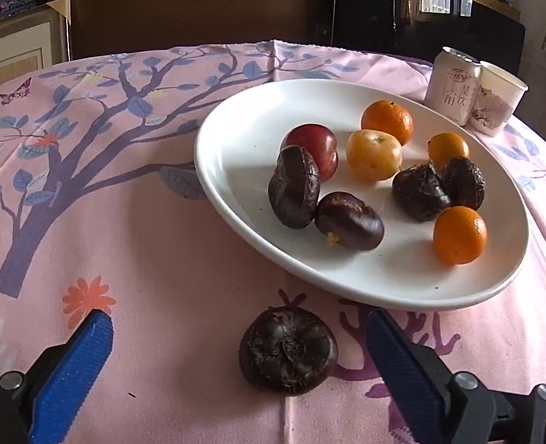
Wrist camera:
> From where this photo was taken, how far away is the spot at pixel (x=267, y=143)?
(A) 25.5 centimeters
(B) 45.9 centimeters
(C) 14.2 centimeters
(A)
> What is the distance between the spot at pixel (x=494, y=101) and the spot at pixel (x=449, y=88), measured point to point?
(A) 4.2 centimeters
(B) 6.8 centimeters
(B)
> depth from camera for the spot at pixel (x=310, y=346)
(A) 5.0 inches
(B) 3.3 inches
(A)
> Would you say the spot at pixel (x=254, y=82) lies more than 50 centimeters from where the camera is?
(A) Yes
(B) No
(B)
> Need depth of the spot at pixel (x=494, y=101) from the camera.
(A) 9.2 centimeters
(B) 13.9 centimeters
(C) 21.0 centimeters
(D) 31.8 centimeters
(D)
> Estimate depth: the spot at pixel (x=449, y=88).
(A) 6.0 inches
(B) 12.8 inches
(B)
